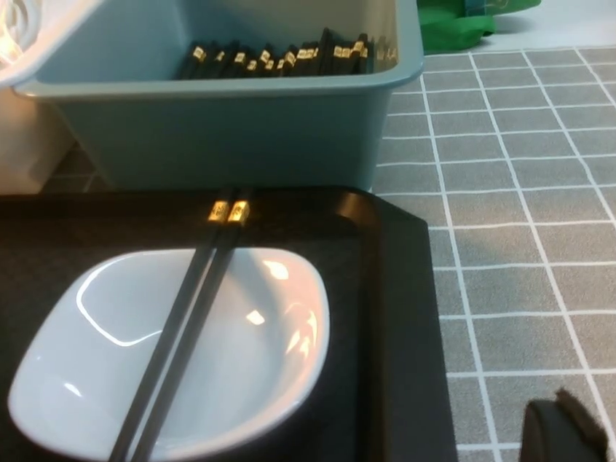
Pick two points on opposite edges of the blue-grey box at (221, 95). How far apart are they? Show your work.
True span ≈ 19.8 cm
Edges: (22, 95), (390, 95)
Span in pixels = 390 - 22 = 368 px
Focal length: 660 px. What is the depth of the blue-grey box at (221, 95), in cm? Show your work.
Depth = focal length * true span / span in pixels = 660 * 19.8 / 368 = 35.5 cm
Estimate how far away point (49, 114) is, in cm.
42.9
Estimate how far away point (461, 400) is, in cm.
30.6
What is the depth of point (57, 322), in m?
0.30
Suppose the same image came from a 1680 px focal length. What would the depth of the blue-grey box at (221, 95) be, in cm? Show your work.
Depth = focal length * true span / span in pixels = 1680 * 19.8 / 368 = 90.4 cm
